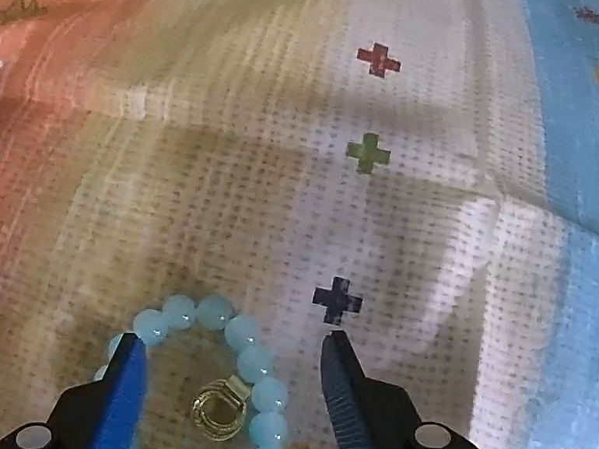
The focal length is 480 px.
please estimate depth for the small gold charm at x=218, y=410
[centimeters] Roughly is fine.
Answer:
14 centimeters.
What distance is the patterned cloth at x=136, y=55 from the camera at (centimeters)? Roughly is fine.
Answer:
20 centimeters.
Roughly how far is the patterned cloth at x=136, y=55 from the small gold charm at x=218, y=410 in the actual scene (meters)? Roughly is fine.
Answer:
0.15 meters.
